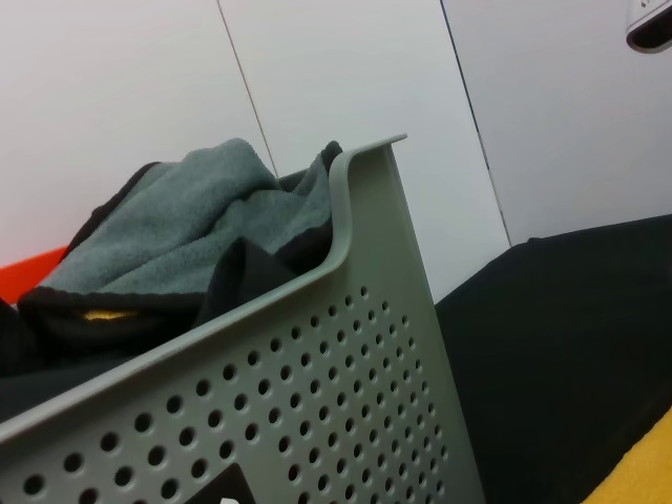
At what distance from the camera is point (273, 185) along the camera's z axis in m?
0.345

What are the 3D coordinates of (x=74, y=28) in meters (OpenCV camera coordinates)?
(-0.185, -0.164, 0.468)

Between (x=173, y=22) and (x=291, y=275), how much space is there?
0.378 m

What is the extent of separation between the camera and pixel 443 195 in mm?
791

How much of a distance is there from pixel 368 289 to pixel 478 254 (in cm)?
60.9

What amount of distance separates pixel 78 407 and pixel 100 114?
0.356 m

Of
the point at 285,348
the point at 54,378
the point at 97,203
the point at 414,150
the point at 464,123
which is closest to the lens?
the point at 54,378

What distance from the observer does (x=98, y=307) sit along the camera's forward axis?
0.831 feet

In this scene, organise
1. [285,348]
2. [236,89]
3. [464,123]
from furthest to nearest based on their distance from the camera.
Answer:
[464,123] → [236,89] → [285,348]

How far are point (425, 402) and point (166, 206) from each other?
0.160m

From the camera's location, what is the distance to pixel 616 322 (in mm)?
540

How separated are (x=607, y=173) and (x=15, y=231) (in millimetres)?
683

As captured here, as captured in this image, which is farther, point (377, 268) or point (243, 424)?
point (377, 268)

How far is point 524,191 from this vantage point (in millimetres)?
874

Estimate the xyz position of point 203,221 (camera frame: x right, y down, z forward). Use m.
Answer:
(-0.061, -0.017, 0.308)

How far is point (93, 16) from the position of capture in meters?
0.480

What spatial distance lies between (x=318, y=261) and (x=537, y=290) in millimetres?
502

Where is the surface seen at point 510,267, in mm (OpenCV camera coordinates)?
(228, 15, 806)

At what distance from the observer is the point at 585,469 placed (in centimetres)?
37.2

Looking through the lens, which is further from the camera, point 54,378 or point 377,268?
point 377,268

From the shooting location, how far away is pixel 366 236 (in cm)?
25.8

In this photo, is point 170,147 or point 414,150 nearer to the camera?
point 170,147

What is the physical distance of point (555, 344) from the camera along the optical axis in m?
0.536
